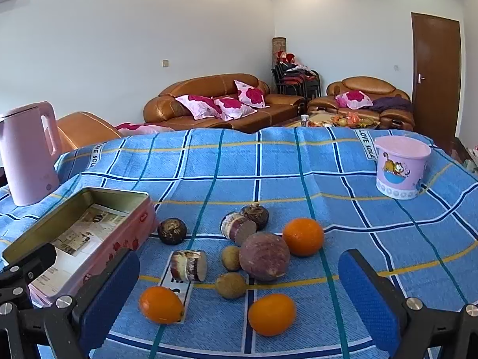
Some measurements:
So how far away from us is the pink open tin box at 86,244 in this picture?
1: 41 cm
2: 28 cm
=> 2
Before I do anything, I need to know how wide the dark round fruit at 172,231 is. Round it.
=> 4 cm
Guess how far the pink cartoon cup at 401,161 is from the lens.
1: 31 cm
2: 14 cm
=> 1
